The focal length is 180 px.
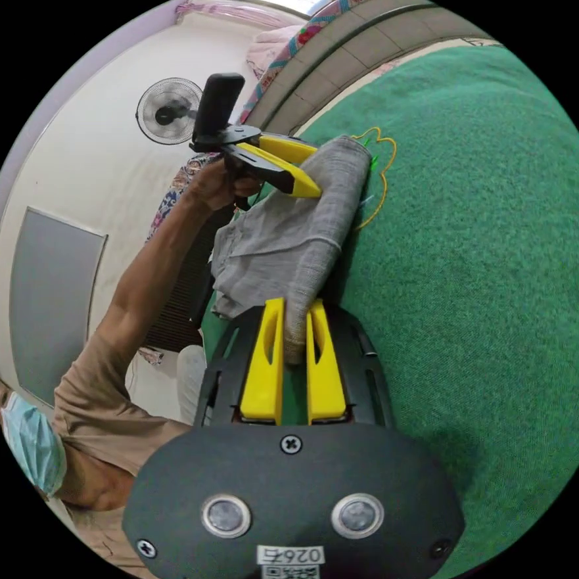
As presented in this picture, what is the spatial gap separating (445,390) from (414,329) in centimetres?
4.0

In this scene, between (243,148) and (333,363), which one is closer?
(333,363)

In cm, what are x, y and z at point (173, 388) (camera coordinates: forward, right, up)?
(138.4, -110.6, -89.5)

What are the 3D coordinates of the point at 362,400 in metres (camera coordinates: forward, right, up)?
(0.057, 0.027, -0.041)

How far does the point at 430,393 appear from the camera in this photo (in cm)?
6.9

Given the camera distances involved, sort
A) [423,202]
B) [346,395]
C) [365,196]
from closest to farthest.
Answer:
[346,395]
[423,202]
[365,196]

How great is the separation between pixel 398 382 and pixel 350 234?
5.29 inches

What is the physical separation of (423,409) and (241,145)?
284 millimetres

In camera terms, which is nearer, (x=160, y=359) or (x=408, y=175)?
(x=408, y=175)

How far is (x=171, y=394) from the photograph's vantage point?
53.98 inches

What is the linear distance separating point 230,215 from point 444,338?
4.802ft

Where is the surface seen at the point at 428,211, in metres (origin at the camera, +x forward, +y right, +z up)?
(0.102, 0.097, 0.057)

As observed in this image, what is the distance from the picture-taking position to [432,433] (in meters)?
0.057

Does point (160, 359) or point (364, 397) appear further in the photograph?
point (160, 359)

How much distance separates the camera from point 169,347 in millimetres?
1264

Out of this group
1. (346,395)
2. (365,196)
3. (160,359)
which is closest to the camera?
(346,395)

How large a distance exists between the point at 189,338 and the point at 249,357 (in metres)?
1.510

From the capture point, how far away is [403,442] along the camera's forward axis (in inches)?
1.44

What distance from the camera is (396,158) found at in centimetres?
14.0

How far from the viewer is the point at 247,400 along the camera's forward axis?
61 millimetres

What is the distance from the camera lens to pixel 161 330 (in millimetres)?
1216

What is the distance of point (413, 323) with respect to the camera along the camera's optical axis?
0.093 m

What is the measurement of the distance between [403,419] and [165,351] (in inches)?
69.25
